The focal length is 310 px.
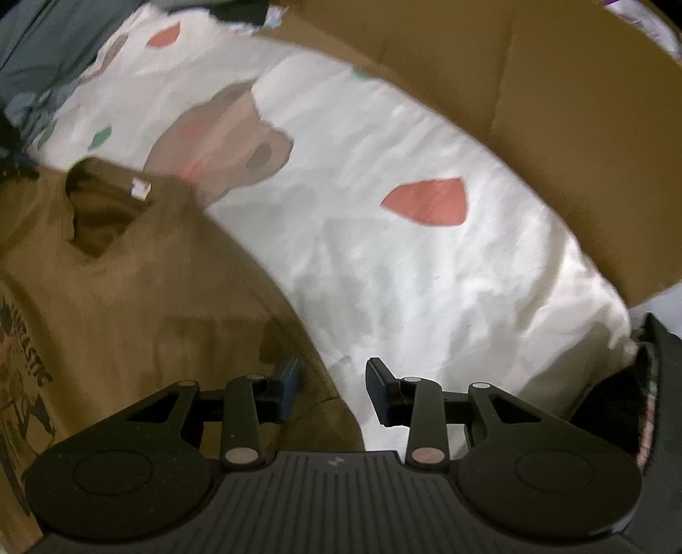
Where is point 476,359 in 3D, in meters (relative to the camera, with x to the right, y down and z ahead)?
(0.096, 0.048, 0.203)

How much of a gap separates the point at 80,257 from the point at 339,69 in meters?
0.374

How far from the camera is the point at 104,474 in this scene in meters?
0.042

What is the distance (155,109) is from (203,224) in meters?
0.265

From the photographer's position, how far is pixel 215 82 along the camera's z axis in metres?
0.348

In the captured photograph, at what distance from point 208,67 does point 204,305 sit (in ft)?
1.287

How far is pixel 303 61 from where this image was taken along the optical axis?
35.6cm

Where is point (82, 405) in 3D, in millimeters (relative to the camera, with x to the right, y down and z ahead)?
(-200, 90, 177)

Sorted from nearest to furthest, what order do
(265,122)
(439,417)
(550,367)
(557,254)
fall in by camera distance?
(439,417) → (550,367) → (557,254) → (265,122)

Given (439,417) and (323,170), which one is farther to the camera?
(323,170)

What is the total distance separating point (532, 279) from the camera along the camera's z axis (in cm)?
21.7

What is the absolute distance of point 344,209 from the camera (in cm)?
25.8

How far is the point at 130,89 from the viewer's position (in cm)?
36.8

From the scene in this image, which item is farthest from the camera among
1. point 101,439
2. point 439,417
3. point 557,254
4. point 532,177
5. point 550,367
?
point 532,177

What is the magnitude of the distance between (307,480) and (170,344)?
195 mm

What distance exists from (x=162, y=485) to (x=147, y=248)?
0.227 m

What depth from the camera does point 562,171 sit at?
0.739 ft

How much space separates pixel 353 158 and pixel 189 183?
0.154 metres

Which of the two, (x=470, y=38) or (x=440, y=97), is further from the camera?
(x=440, y=97)

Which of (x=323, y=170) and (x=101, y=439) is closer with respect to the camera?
(x=101, y=439)

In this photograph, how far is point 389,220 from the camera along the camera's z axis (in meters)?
0.252

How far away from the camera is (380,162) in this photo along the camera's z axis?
278 mm

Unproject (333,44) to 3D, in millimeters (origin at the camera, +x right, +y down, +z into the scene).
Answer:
(-8, -416, 423)
